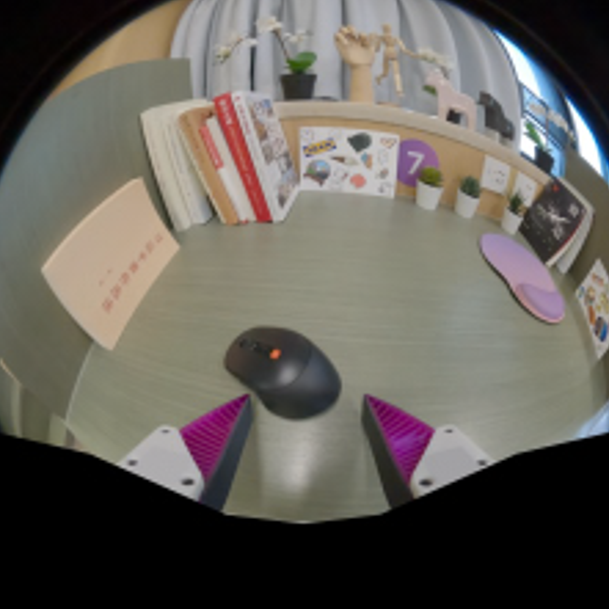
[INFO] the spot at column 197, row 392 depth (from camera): 207 mm
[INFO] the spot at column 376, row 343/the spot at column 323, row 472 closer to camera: the spot at column 323, row 472
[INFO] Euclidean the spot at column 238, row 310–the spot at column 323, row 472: 197 mm
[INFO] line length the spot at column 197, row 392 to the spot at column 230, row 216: 309 mm
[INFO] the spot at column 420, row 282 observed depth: 296 mm
